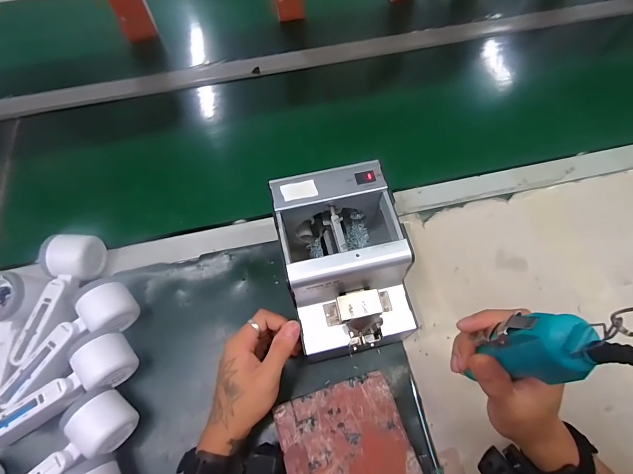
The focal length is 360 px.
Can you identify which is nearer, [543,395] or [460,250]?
[543,395]

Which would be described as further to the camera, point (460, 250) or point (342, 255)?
point (460, 250)

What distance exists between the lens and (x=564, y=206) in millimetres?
513

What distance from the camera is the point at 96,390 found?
0.398m

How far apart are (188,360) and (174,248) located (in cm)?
17.0

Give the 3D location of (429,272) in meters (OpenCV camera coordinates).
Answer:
(0.156, 0.050, 0.482)

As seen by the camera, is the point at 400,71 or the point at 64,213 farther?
the point at 400,71

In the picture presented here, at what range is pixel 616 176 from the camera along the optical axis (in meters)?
0.527

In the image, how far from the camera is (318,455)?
36.0 centimetres

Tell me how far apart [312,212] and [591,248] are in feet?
1.363

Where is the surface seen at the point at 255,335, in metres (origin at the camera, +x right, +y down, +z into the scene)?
(-0.066, 0.107, 0.386)

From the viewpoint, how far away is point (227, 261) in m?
0.498

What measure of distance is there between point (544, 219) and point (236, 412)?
1.579 ft

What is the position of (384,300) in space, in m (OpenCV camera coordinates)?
(0.076, 0.071, 0.386)

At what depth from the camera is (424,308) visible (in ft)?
1.511

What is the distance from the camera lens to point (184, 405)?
429 millimetres

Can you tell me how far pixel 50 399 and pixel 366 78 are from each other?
36.76 inches

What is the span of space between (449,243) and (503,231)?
0.256 feet

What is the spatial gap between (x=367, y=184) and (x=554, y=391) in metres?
0.249

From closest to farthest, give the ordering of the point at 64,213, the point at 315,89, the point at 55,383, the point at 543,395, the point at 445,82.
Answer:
the point at 543,395
the point at 55,383
the point at 64,213
the point at 315,89
the point at 445,82

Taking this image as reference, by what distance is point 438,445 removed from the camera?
0.390 meters

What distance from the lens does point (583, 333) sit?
0.646ft

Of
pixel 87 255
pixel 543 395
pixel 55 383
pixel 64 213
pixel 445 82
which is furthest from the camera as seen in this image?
pixel 445 82
